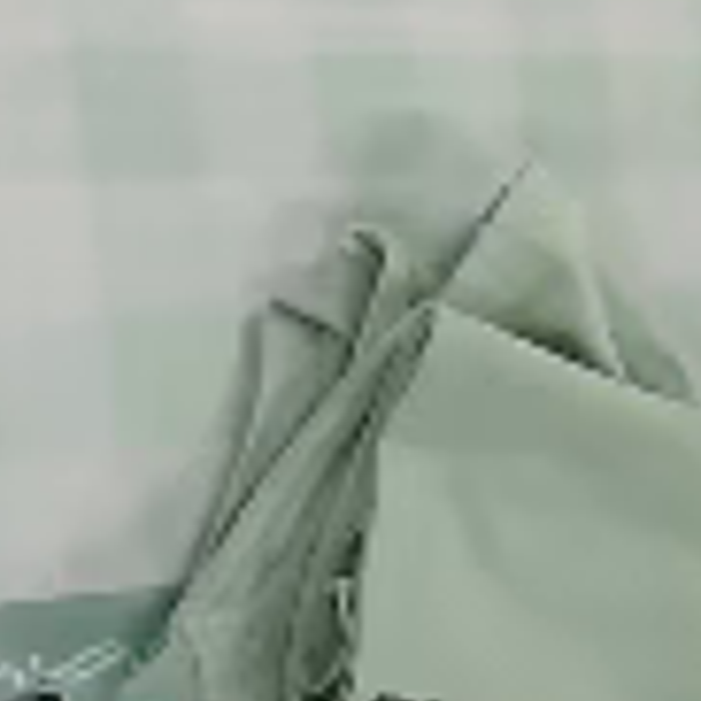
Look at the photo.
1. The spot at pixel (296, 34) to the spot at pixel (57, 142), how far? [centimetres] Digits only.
8.9
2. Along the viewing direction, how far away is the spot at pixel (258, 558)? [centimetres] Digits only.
52.6
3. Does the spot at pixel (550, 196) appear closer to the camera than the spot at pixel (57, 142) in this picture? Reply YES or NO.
NO
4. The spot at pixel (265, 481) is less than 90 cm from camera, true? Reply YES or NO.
YES
